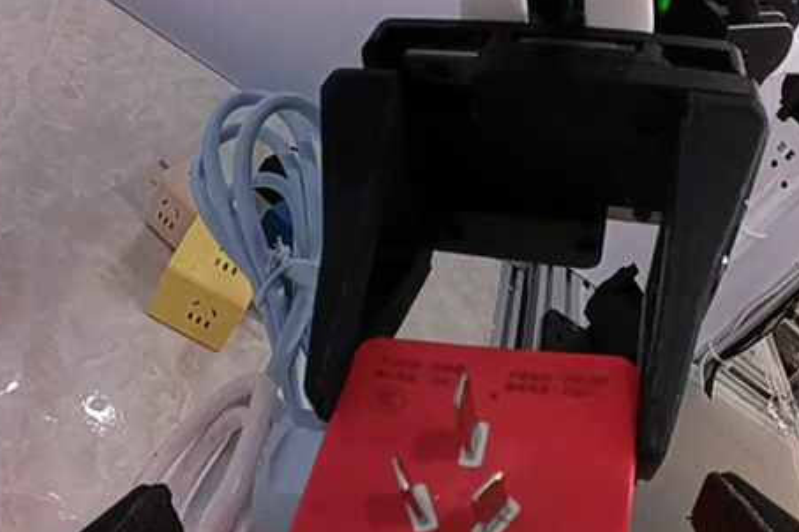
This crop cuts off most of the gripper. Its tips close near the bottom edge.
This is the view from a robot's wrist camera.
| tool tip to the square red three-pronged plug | 0.005 m |
